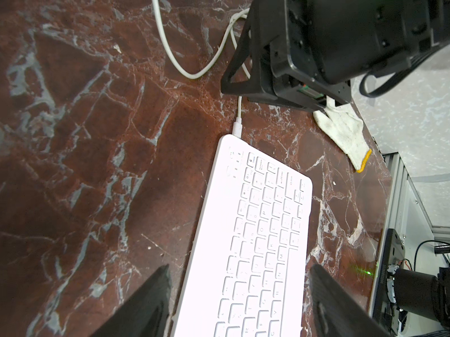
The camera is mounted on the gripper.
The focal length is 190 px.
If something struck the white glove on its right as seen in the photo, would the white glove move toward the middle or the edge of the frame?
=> the middle
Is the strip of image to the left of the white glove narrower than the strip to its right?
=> no
